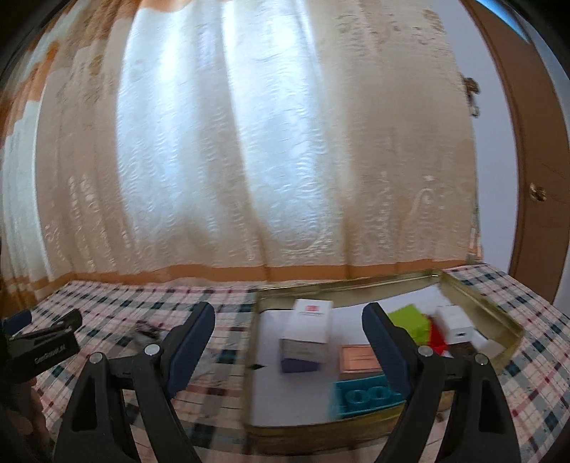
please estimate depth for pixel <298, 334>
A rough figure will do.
roughly 19 cm
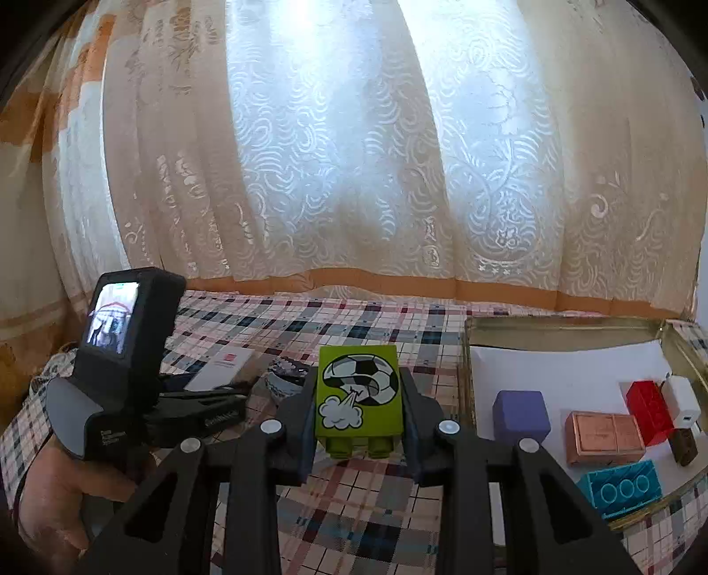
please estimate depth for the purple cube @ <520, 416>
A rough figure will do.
roughly 15 cm
